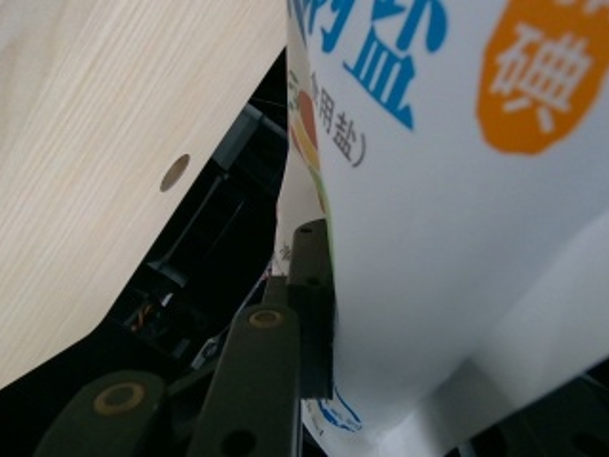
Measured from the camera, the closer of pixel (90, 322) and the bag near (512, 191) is the bag near (512, 191).
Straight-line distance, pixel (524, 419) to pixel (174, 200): 50.3 centimeters.
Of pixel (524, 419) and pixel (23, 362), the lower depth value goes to pixel (524, 419).
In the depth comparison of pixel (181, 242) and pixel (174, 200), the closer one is pixel (174, 200).
